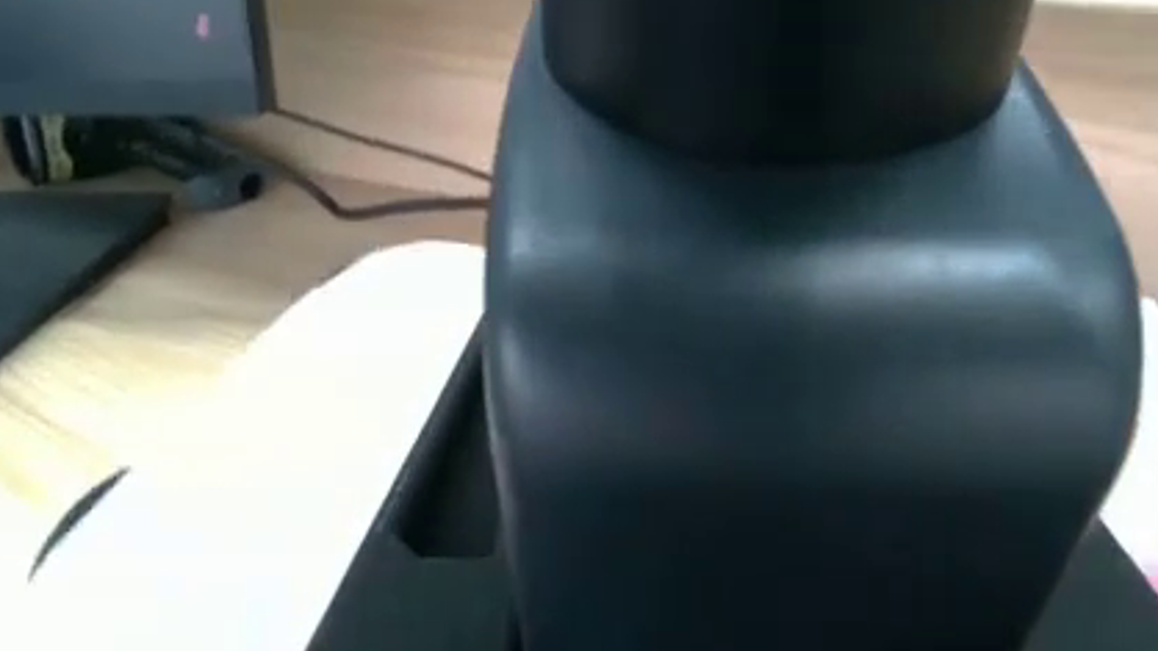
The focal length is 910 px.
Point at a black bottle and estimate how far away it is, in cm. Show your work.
Pixel: (815, 347)
Opposite edges: (488, 281), (1134, 281)
Apparent span = 1134 - 488 = 646 px
Real span: about 3.8 cm
Distance = focal length * real span / apparent span = 910 * 3.8 / 646 = 5.4 cm
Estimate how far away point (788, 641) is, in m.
0.062
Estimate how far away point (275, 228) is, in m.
0.519
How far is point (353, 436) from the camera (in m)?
0.154
